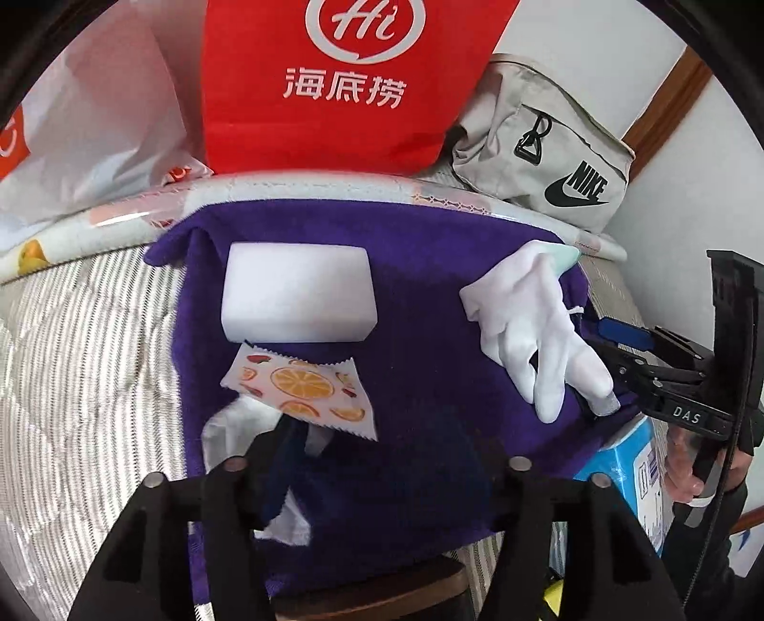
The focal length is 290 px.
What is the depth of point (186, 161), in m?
0.18
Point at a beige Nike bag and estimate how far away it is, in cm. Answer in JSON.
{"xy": [545, 143], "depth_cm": 23.2}
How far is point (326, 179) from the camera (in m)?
0.19
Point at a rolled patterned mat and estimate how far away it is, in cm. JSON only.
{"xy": [334, 187], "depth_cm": 18.5}
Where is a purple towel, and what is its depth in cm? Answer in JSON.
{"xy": [420, 296], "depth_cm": 20.7}
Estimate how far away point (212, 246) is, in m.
0.14
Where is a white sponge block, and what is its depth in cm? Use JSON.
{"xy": [299, 296], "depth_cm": 14.4}
